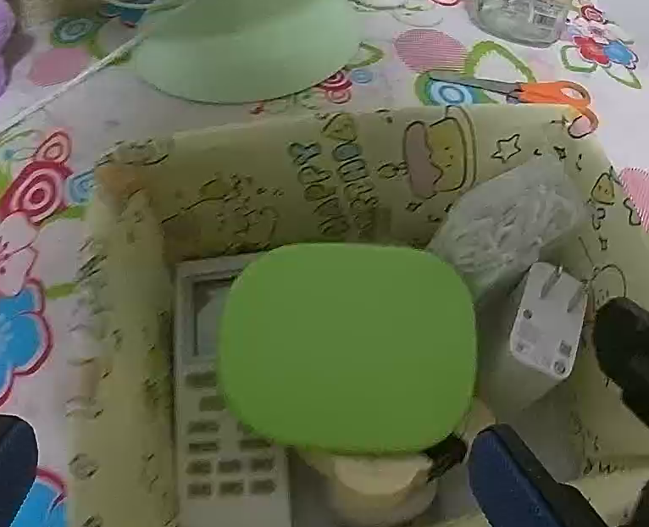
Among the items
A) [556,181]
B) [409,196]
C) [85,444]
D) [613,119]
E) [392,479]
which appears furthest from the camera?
[613,119]

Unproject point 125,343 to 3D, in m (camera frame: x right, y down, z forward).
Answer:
(-0.064, 0.026, 0.159)

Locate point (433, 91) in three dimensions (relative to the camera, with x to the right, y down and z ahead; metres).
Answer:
(0.077, -0.118, 0.341)

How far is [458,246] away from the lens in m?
0.19

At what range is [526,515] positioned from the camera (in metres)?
0.08

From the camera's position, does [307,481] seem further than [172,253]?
No

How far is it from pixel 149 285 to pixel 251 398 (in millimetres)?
61

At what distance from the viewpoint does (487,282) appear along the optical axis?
18.9 centimetres

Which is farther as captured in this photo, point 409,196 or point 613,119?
point 613,119

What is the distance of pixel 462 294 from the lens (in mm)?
185

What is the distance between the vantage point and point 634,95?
0.36 metres

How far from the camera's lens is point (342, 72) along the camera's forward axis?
0.35 metres

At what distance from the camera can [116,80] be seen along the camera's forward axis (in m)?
0.34

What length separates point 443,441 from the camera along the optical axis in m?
0.18

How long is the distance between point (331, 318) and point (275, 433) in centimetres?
4.4

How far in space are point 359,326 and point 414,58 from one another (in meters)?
0.26

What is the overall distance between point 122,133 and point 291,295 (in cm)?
20.2

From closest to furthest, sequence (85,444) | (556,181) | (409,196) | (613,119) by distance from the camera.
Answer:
(85,444), (556,181), (409,196), (613,119)

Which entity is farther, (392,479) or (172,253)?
(172,253)

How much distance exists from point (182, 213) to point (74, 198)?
4.89 inches

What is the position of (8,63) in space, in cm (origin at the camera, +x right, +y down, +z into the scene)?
(-26.6, -17.7, 36.4)

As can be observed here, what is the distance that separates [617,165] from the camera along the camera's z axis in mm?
314

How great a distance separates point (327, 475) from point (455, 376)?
0.185ft
